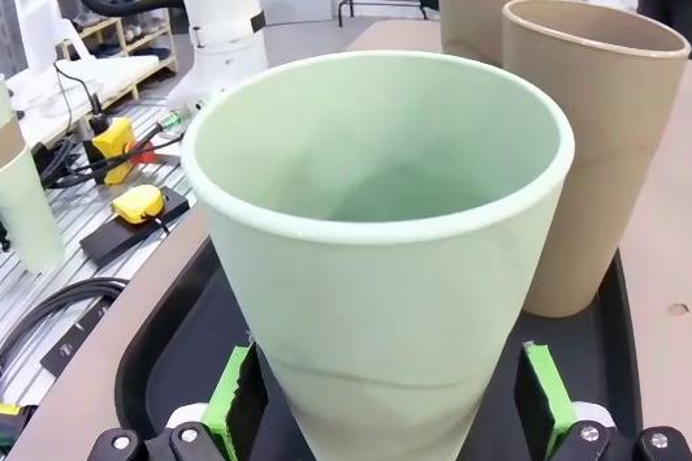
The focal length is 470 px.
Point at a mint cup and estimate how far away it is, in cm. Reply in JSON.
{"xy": [377, 189], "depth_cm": 15.9}
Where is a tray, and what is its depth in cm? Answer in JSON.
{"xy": [172, 365], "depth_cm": 23.3}
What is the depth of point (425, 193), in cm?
15.6
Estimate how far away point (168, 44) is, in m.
3.148
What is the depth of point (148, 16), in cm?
300.5
